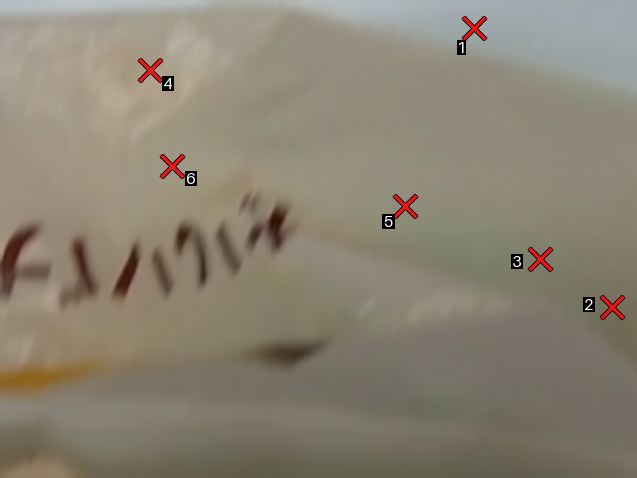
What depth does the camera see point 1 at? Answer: 18.9 cm
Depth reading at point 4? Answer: 19.5 cm
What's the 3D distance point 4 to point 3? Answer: 10.1 cm
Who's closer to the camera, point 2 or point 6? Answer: point 2
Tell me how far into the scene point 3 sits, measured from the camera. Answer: 16.2 cm
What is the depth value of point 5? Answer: 17.1 cm
